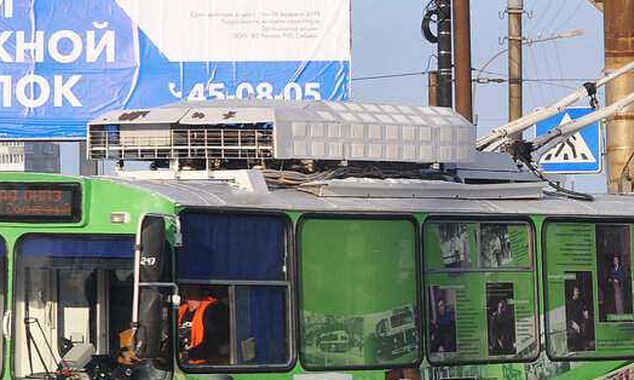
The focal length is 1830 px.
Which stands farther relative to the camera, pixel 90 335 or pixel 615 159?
pixel 615 159

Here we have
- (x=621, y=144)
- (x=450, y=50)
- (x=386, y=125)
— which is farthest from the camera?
(x=450, y=50)

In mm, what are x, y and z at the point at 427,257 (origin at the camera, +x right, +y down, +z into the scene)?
(750, 455, 12346)

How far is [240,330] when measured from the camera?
1110 centimetres

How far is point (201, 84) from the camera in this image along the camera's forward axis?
89.0 feet

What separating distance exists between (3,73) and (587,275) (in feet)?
50.8

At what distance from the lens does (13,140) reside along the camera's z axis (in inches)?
1094

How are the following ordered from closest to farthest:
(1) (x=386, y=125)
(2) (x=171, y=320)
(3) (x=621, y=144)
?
1. (2) (x=171, y=320)
2. (1) (x=386, y=125)
3. (3) (x=621, y=144)

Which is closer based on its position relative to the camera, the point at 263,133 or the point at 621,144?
the point at 263,133

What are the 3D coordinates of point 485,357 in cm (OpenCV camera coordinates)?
(116, 115, 1252)

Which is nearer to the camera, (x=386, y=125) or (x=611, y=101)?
(x=386, y=125)

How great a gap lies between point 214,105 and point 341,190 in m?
1.16

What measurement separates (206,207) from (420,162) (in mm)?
2373

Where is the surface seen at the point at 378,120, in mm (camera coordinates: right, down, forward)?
(429, -488, 12822)

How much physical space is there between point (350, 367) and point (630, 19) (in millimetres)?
8443

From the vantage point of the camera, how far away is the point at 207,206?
11.0 metres

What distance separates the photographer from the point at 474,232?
41.7ft

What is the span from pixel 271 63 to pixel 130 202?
645 inches

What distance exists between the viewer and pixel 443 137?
43.0 feet

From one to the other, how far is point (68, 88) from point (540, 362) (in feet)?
51.3

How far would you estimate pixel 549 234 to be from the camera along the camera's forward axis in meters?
13.1

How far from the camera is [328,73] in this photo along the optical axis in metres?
27.1

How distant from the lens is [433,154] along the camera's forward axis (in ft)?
42.7
